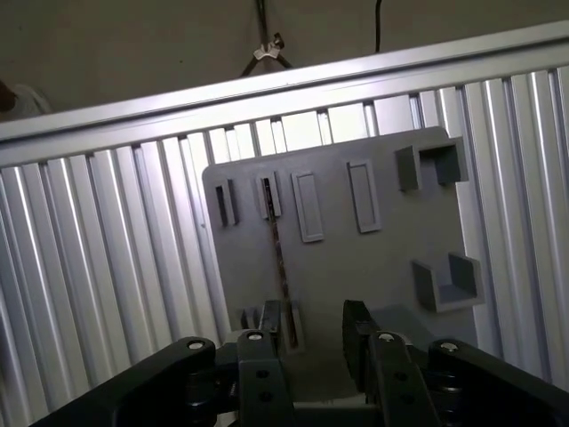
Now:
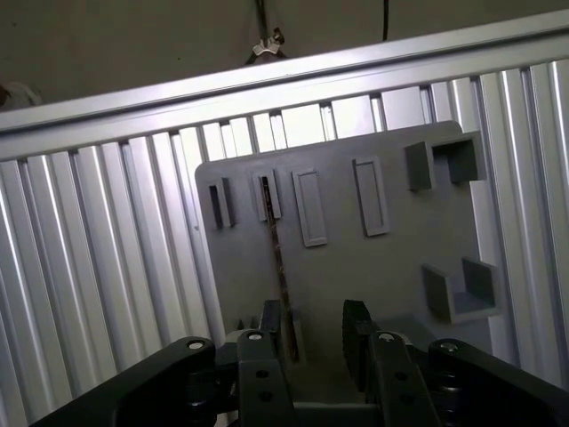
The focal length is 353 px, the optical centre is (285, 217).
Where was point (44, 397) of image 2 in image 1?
[62, 384]
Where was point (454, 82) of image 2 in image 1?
[441, 90]
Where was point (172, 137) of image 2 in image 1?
[180, 141]
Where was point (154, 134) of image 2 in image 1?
[164, 139]
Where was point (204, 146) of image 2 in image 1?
[211, 149]
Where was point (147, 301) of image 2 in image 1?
[157, 293]
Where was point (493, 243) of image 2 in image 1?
[478, 239]
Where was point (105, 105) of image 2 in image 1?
[119, 112]
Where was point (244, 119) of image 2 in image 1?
[248, 125]
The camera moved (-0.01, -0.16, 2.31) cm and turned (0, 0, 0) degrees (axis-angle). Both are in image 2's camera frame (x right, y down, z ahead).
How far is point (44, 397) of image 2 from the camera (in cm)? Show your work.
Same point in image 1: (62, 384)
Lens distortion: small
Corrected for the turn = (62, 384) rotated by (0, 0, 0) degrees = (62, 384)
Parallax in x = 62 - 44 = 18 px
Pixels from centre = 62 - 285 = -223 px
Depth = (focal length * move right - pixels from centre * move ahead) / parallax = (353 * (-0.01) - (-223) * 2.31) / 18 = (-3.53 - (-515.13)) / 18 = 511.6 / 18 = 28.4 cm
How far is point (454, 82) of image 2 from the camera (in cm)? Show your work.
Same point in image 1: (441, 90)
Lens distortion: small
Corrected for the turn = (441, 90) rotated by (0, 0, 0) degrees = (441, 90)
Parallax in x = 441 - 454 = -13 px
Pixels from centre = 441 - 285 = 156 px
Depth = (focal length * move right - pixels from centre * move ahead) / parallax = (353 * (-0.01) - 156 * 2.31) / (-13) = (-3.53 - 360.36) / (-13) = -363.89 / (-13) = 28.0 cm
